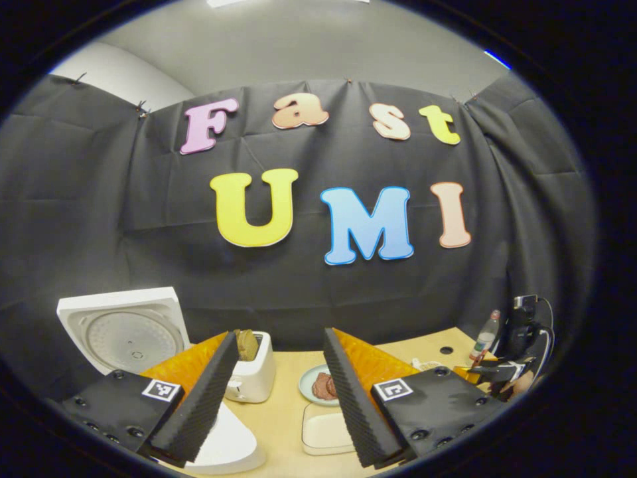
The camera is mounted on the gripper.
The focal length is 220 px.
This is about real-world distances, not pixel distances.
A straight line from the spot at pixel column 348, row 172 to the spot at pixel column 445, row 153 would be 19.9 inches long.
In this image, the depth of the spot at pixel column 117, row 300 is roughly 8.7 inches.
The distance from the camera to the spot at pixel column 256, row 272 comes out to 31.2 inches.
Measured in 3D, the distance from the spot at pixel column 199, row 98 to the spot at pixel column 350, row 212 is 42.5 inches.
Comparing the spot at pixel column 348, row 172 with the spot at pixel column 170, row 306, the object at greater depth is the spot at pixel column 348, row 172.
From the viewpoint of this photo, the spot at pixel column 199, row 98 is 31.1 inches away.
